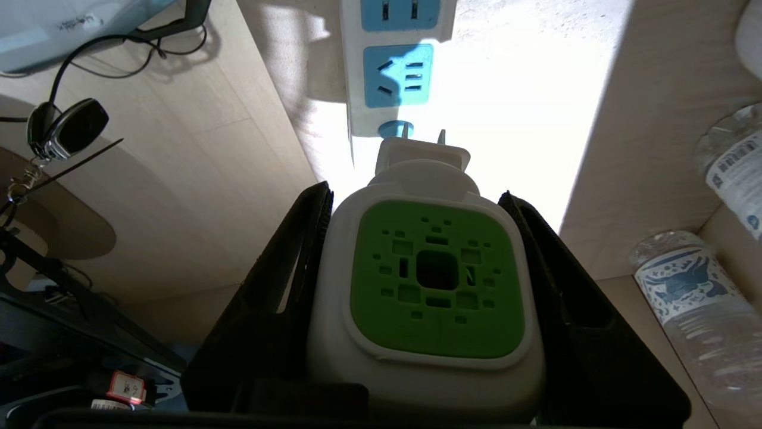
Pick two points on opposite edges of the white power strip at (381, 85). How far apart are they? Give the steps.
Real size ≈ 6.2 cm
Endpoints: (346, 85), (443, 85)
Apparent size = 443 − 346 = 97 px
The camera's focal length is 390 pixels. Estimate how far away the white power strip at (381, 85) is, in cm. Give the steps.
Distance from the camera = focal length × real size ÷ apparent size = 390 × 6.2 ÷ 97 = 24.9 cm
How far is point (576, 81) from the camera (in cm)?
25.5
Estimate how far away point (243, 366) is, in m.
0.071
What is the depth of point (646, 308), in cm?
44.0
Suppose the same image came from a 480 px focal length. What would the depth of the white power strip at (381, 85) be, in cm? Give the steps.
Distance from the camera = focal length × real size ÷ apparent size = 480 × 6.2 ÷ 97 = 30.7 cm
